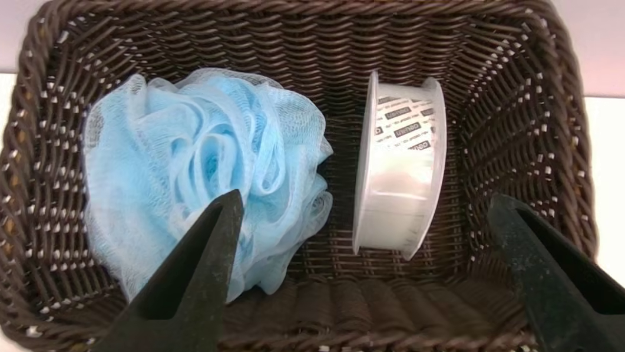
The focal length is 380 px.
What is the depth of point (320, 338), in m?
0.179
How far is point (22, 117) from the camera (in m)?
0.202
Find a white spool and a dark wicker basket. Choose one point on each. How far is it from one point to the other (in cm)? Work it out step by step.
White spool: at (403, 143), depth ≈ 19.7 cm
Dark wicker basket: at (366, 310), depth ≈ 21.1 cm
Difference across the image ≈ 9.2 cm
Depth difference = 21.1 - 19.7 = 1.4 cm
Straight-line distance = sqrt(difference across the image^2 + depth difference^2) = sqrt(9.2^2 + 1.4^2) = 9.3 cm
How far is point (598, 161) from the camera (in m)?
0.300
